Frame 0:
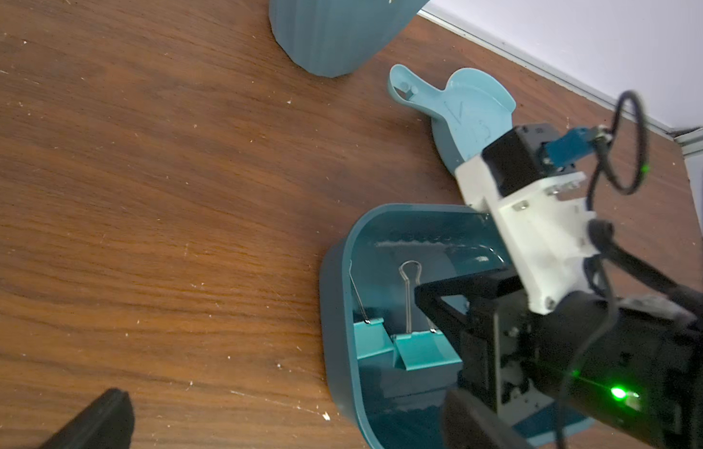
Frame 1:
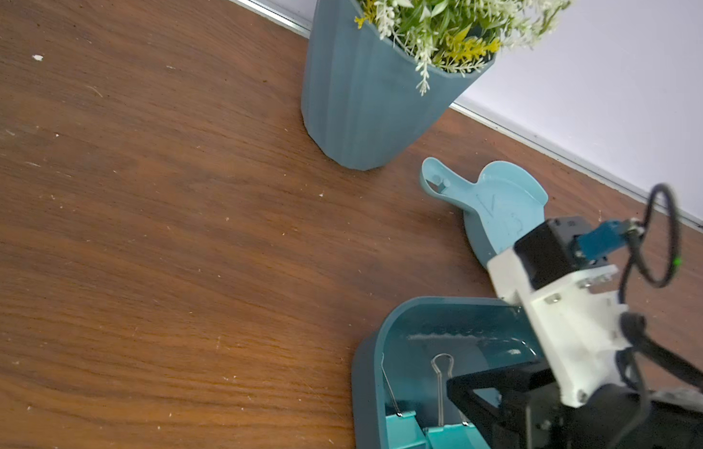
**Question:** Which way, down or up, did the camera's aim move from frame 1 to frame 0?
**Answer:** Down

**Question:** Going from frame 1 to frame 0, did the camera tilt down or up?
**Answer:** Down

